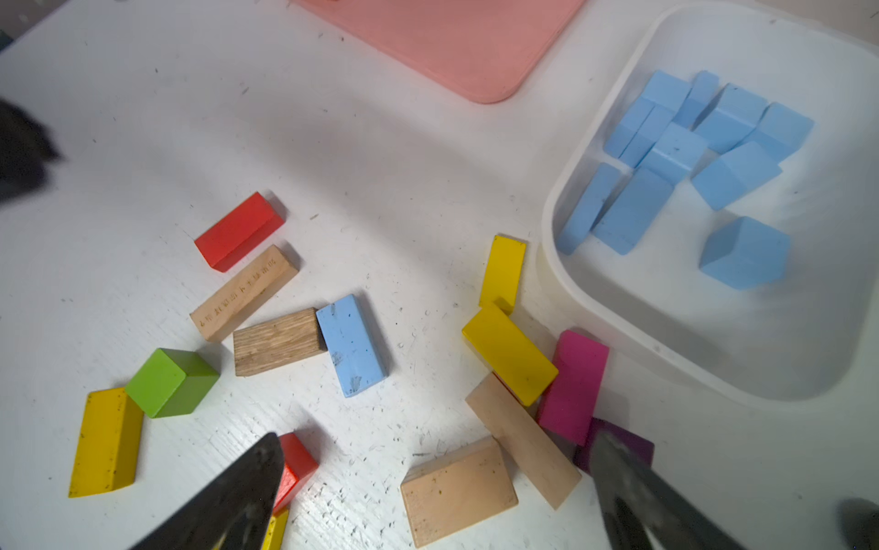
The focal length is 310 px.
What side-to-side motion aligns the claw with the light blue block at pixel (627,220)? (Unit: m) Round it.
Around 0.14 metres to the right.
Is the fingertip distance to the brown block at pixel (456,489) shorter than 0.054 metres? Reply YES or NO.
NO
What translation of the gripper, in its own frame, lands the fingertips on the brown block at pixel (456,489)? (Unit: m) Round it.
It's 0.01 metres to the right, 0.09 metres down and 0.04 metres forward in the gripper's frame.
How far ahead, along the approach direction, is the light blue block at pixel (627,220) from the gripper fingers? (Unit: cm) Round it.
Around 16 centimetres to go.
